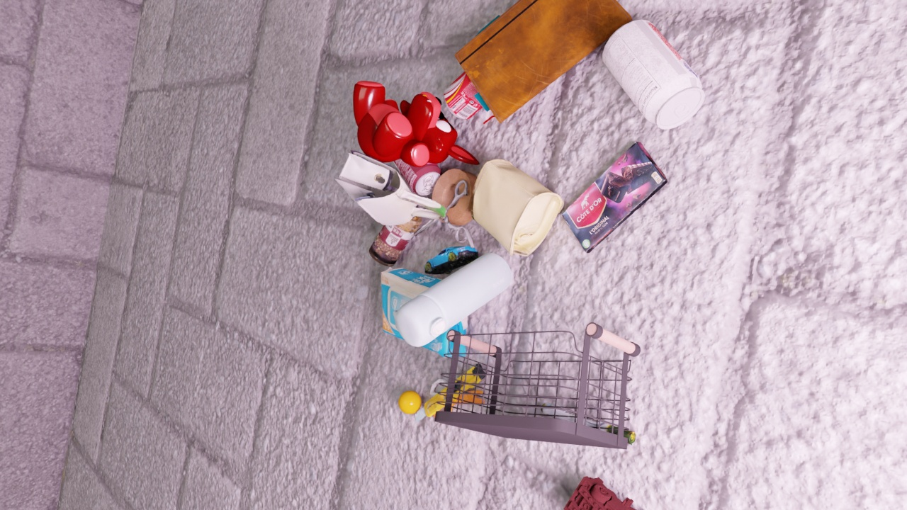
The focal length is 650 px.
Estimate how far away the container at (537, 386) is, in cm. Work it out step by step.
Edges: (436, 381), (628, 399)
Actual size ≈ 25.3 cm
Size in pixels = √((628 − 436)² + (399 − 381)²) = 193 px
Depth = focal length × actual size / size in pixels = 650 × 25.3 / 193 = 85.2 cm
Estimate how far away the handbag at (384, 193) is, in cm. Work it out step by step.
Edges: (349, 152), (434, 219)
Actual size ≈ 17.8 cm
Size in pixels = √((434 − 349)² + (219 − 152)²) = 108 px
Depth = focal length × actual size / size in pixels = 650 × 17.8 / 108 = 107.1 cm
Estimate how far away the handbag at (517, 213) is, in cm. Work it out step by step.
Edges: (475, 179), (549, 229)
Actual size ≈ 13.6 cm
Size in pixels = √((549 − 475)² + (229 − 179)²) = 89 px
Depth = focal length × actual size / size in pixels = 650 × 13.6 / 89 = 99.3 cm
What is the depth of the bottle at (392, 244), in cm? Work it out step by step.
Edges: (415, 217), (384, 265)
Actual size ≈ 10.5 cm
Size in pixels = √((415 − 384)² + (265 − 217)²) = 57 px
Depth = focal length × actual size / size in pixels = 650 × 10.5 / 57 = 119.7 cm
